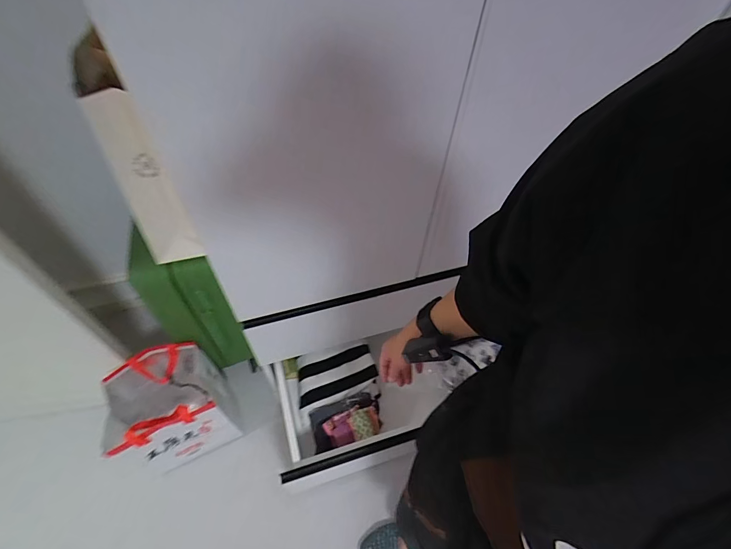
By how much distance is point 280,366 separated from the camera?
1.062 metres

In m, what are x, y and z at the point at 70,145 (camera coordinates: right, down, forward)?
(-0.797, -0.347, 0.972)

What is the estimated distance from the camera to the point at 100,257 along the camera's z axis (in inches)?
48.73

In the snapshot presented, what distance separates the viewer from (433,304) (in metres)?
0.530

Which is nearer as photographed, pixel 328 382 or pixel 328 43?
pixel 328 43

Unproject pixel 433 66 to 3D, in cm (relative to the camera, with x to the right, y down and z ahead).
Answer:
(7.9, -24.2, 43.0)

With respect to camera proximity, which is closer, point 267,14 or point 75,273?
point 267,14

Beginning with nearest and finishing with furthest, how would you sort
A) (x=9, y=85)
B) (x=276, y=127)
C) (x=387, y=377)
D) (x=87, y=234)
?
1. (x=276, y=127)
2. (x=387, y=377)
3. (x=9, y=85)
4. (x=87, y=234)

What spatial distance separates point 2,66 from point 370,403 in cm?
118.6

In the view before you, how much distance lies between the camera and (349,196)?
2.360 feet

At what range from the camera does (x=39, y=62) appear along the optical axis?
78.5 cm

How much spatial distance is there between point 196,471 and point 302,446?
0.493 metres

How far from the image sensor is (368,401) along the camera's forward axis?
1057mm

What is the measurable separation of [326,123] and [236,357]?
90.1 centimetres

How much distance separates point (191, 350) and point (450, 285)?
788 mm

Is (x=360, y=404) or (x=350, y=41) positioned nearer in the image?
(x=350, y=41)

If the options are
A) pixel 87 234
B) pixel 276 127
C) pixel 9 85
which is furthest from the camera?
pixel 87 234

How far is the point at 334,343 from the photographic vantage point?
1.043m

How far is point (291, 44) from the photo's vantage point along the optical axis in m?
0.406

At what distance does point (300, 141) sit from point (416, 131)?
189 mm

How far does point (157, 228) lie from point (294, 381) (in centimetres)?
64.0

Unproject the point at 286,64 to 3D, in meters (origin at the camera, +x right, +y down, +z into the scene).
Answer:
(-0.096, -0.255, 0.444)

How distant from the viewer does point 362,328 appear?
1027 millimetres
